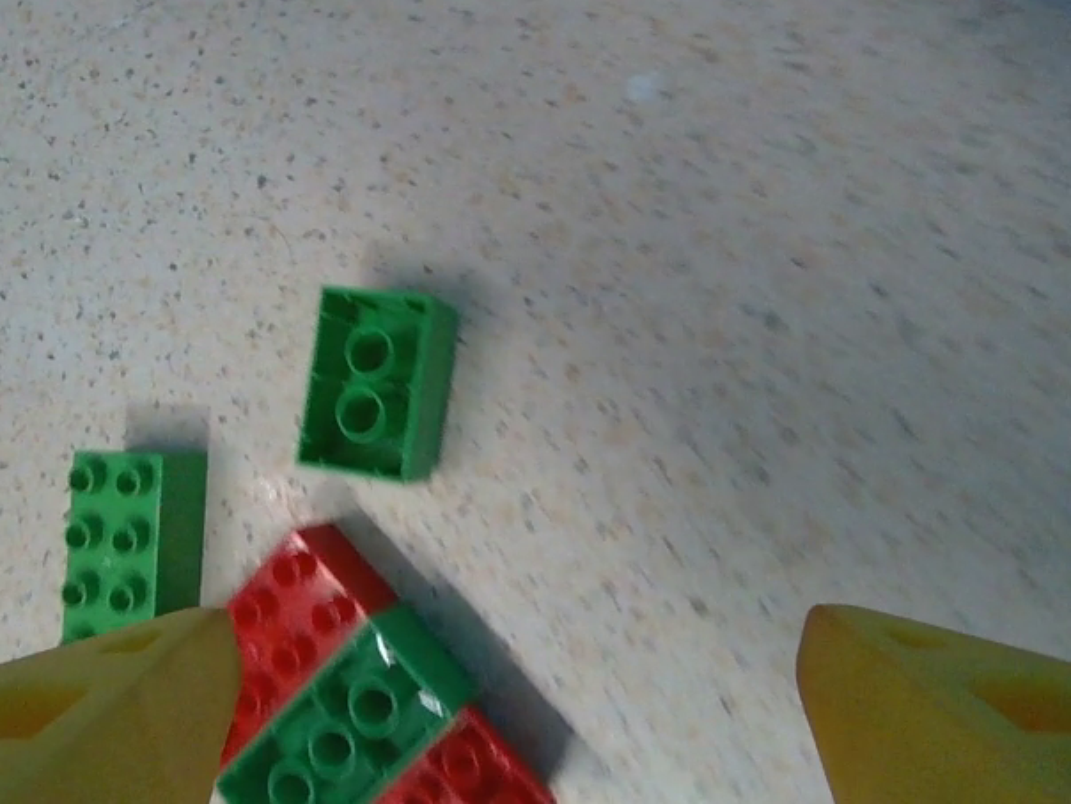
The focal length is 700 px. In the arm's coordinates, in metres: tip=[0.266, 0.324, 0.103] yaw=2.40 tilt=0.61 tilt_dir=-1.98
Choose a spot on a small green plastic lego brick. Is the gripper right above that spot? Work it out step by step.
Small green plastic lego brick: pixel (383, 343)
Going straight down, the gripper lands at: (593, 556)
Offset right in the picture ≈ -0.051 m
Offset up in the picture ≈ 0.056 m
Picture right, in the arm's axes = (cos(yaw), sin(yaw)) = (cos(2.40), sin(2.40)) = (-0.737, 0.675)
Picture up, in the arm's axes = (-sin(yaw), cos(yaw)) = (-0.675, -0.737)
Move = offset right × picture right + offset up × picture up = -0.051 × (-0.737, 0.675) + 0.056 × (-0.675, -0.737) = (0.000, -0.076) m
Target = tip + move = (0.266, 0.324) + (0.000, -0.076) = (0.266, 0.248) m
Distance to move = √(0.000² + (-0.076)²) = 0.076 m
Lined up (within 0.02 m)? 0.076 ≥ 0.02, so no
